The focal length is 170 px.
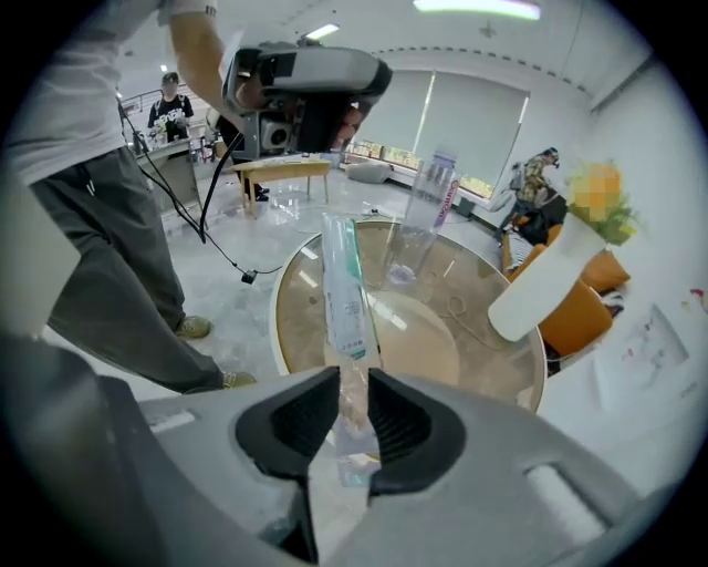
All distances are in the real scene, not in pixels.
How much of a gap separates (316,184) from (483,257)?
2.525m

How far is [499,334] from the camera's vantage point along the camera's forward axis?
0.855 ft

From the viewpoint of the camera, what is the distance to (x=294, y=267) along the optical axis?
0.308m

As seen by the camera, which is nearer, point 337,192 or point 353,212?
point 353,212

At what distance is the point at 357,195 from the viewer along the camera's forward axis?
7.210 feet

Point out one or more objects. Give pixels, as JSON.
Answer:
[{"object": "white vase", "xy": [532, 291]}, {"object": "long clear plastic wrapper", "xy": [345, 291]}]

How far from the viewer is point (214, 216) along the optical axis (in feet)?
4.286

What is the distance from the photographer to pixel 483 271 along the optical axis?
44.4 centimetres

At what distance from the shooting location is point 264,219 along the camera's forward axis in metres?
1.342

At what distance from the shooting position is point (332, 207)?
1.720 meters

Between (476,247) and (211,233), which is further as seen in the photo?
(476,247)

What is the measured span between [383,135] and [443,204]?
4.329m

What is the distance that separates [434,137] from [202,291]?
13.401 feet

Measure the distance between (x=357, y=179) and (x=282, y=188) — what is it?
5.247 feet

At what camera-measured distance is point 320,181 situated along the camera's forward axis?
2.549 meters

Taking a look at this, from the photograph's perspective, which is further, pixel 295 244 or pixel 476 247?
pixel 476 247

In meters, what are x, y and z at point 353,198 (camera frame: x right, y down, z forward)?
(-0.032, -1.131, 2.048)

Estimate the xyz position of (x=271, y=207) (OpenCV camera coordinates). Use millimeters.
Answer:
(-881, -806, 1544)
